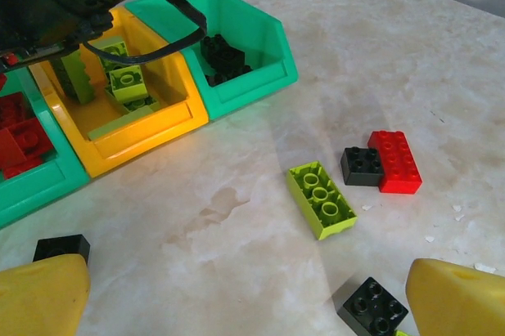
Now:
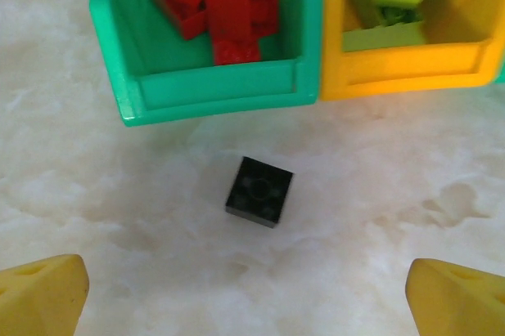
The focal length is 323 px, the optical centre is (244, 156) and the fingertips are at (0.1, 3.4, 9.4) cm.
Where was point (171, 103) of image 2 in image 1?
out of view
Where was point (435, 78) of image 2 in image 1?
[168, 130]
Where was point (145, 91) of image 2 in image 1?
out of view
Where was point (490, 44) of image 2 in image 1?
[188, 99]
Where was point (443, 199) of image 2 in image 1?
[214, 204]
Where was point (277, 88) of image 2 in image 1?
[53, 181]
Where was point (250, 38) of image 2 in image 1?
[26, 158]
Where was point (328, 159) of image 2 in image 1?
[123, 215]
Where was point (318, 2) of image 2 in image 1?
[50, 118]
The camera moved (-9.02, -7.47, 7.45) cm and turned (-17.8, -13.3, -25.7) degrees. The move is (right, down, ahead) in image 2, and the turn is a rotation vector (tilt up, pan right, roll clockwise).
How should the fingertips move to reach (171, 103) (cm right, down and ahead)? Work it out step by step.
In image 1: out of view, so can't triangulate
Depth by eye ~ 19.1 cm
Right of the camera = (x - centre x) * depth / focal length = (171 - 244) * 19.1 / 323 = -4.3 cm
Down from the camera = (y - centre y) * depth / focal length = (103 - 156) * 19.1 / 323 = -3.1 cm
Offset = (right, down, depth) - fingertips = (-4.3, -3.1, 19.1) - (0.1, 3.4, 9.4) = (-4.4, -6.5, 9.7) cm
Between the fingers? no
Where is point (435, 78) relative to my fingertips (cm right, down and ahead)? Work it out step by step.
In image 1: (168, 130)
Lens distortion: small
With the camera's turn undone = (168, 130) rotated by (17.8, 13.3, 25.7) degrees = (283, 11)
Parallax in x = 283 - 435 = -152 px
Pixels from centre = 283 - 244 = 39 px
Depth = (focal length * move right - pixels from centre * move ahead) / parallax = (323 * (-9.02) - 39 * 7.45) / (-152) = (-2913.46 - 290.55) / (-152) = -3204.01 / (-152) = 21.1 cm
Right of the camera ~ 12.7 cm
Down from the camera ~ -5.2 cm
Offset = (right, down, depth) - fingertips = (12.7, -5.2, 21.1) - (0.1, 3.4, 9.4) = (12.6, -8.6, 11.7) cm
Between the fingers? no
